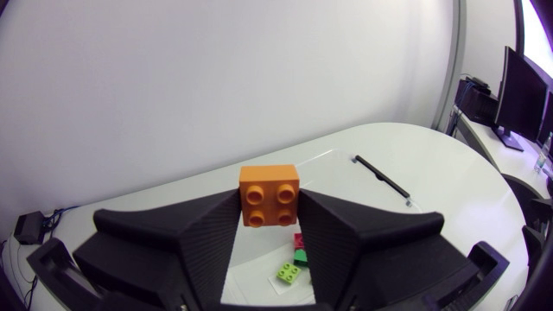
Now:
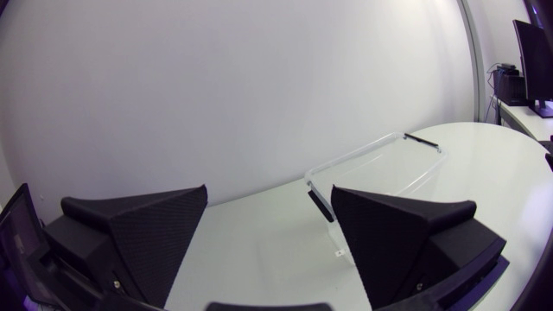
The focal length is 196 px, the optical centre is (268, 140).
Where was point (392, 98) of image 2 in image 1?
[339, 80]
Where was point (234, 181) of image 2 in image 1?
[117, 174]
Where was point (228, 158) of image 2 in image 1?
[105, 146]
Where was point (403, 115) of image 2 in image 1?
[348, 103]
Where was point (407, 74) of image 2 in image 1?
[365, 55]
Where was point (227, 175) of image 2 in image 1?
[108, 167]
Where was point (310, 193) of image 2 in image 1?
hidden
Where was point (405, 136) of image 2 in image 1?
[355, 159]
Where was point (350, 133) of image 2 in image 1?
[271, 119]
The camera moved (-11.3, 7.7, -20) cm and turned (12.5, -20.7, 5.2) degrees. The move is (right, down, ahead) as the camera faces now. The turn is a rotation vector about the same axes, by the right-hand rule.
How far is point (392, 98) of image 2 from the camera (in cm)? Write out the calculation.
Same point in image 1: (339, 80)
Lens distortion: too large to triangulate
Depth by eye ≈ 69.3 cm
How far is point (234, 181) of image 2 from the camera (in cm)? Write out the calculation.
Same point in image 1: (117, 174)
Lens distortion: too large to triangulate
Depth by eye ≈ 71.3 cm
